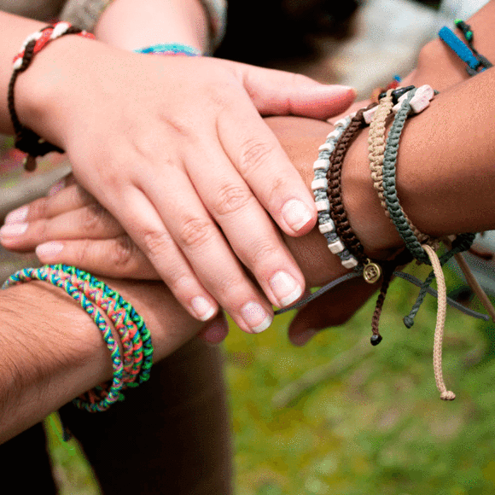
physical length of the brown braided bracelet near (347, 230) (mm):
80
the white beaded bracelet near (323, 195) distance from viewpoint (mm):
317
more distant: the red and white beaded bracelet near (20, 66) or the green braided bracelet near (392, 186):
red and white beaded bracelet
